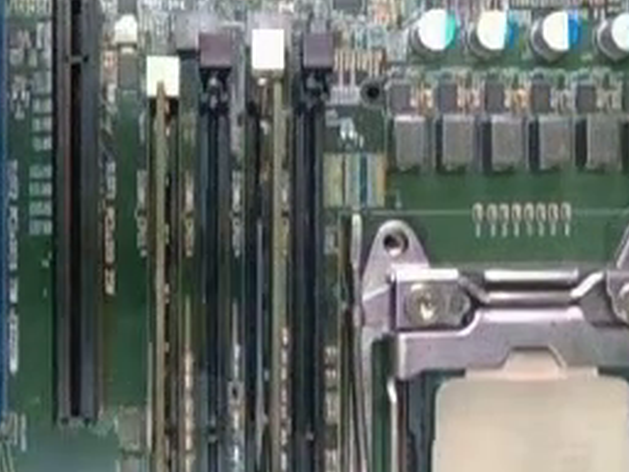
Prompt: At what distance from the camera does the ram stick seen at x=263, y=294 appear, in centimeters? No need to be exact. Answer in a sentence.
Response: The distance from the camera to the ram stick seen at x=263, y=294 is 21 cm.

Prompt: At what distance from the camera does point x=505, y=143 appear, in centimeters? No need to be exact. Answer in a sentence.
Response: The distance from the camera to point x=505, y=143 is 21 cm.

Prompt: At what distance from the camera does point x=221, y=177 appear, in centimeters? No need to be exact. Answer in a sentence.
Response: The distance from the camera to point x=221, y=177 is 20 cm.

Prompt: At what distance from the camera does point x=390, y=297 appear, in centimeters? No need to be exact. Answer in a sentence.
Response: The distance from the camera to point x=390, y=297 is 21 cm.

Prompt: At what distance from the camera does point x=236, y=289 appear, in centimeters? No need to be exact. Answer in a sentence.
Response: The distance from the camera to point x=236, y=289 is 21 cm.

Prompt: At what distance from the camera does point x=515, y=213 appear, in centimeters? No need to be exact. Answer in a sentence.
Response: The distance from the camera to point x=515, y=213 is 21 cm.

